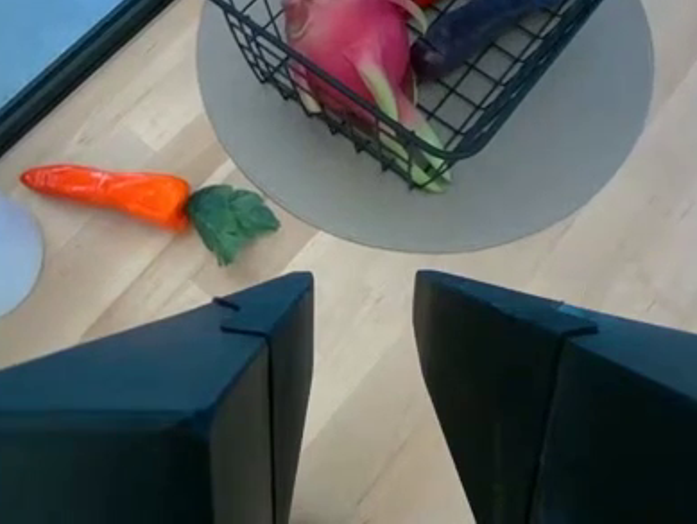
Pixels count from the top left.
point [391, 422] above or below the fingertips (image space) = below
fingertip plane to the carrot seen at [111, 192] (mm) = 306
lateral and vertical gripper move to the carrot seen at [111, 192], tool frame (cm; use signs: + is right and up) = -15.5, -8.1
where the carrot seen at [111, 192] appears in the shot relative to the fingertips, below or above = above
